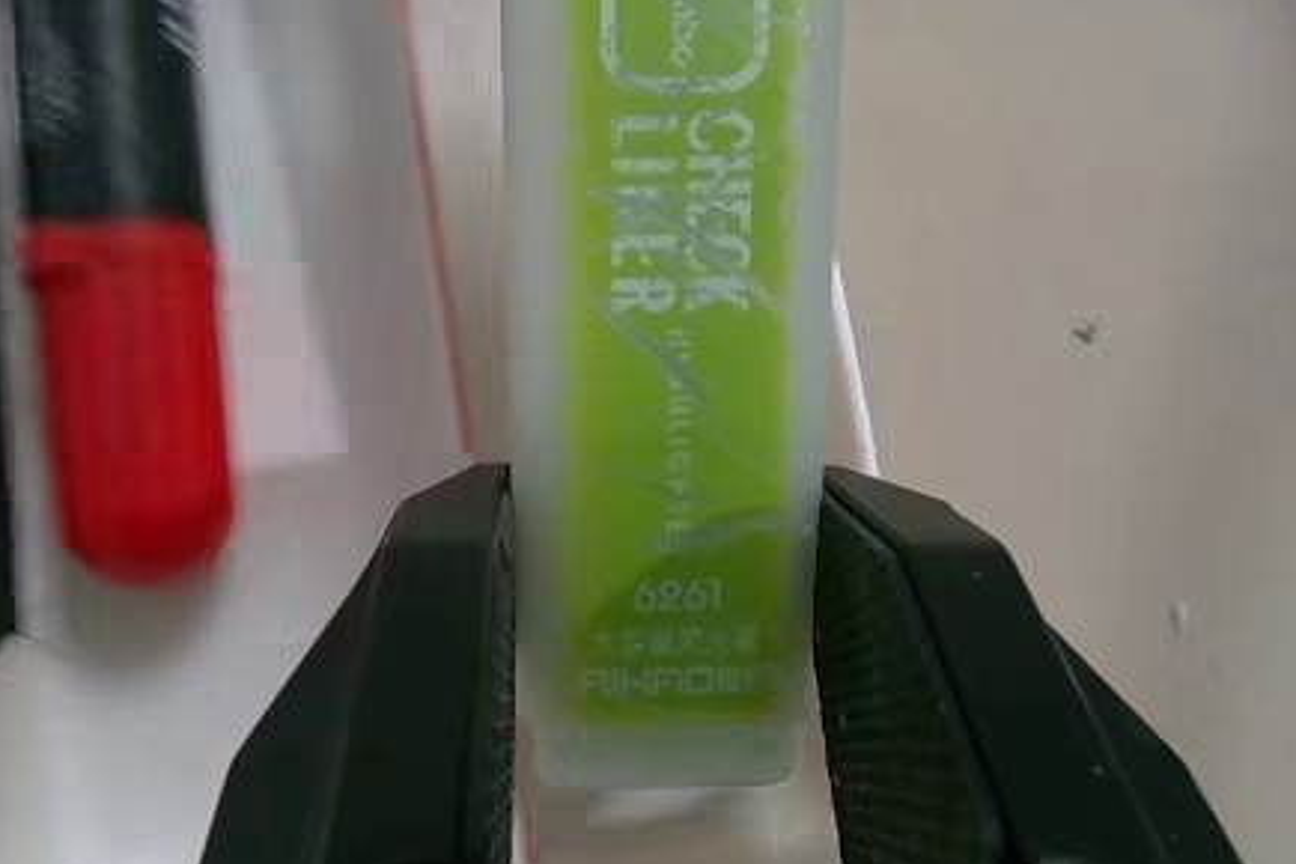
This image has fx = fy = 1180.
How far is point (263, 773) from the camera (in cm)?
6.8
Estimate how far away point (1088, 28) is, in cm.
14.3
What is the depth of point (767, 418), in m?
0.09
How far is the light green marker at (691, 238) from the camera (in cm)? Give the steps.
Real size ≈ 2.4 cm
Endpoints: (513, 238), (829, 238)
Size in the image = 829 − 513 = 316 px
Distance = focal length × real size ÷ size in the image = 1180 × 2.4 ÷ 316 = 9.0 cm
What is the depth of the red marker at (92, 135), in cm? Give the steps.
Real size ≈ 1.7 cm
Endpoints: (22, 141), (197, 128)
Size in the image = √((197 − 22)² + (141 − 128)²) = 175 px
Distance = focal length × real size ÷ size in the image = 1180 × 1.7 ÷ 175 = 11.5 cm
